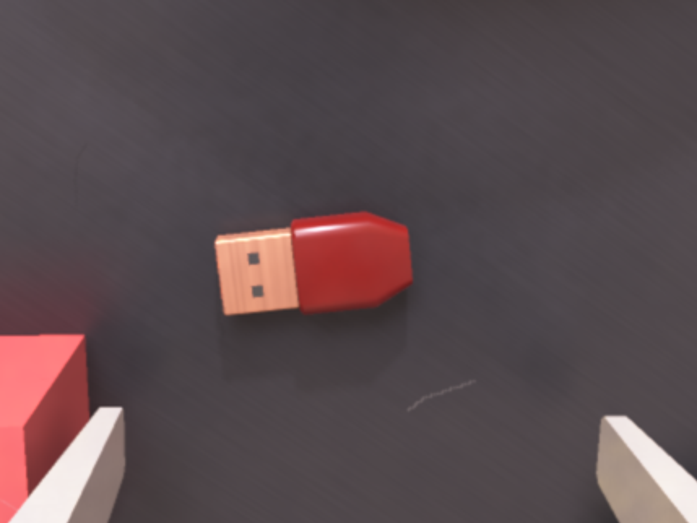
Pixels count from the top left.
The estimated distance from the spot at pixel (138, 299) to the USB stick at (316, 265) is 3.1 cm.
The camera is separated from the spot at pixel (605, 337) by 17.0 cm.
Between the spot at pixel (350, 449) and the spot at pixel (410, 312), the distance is 2.6 cm.
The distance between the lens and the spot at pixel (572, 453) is 17.4 cm.
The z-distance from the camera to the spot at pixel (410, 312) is 16.7 cm.
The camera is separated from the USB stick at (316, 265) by 15.6 cm.
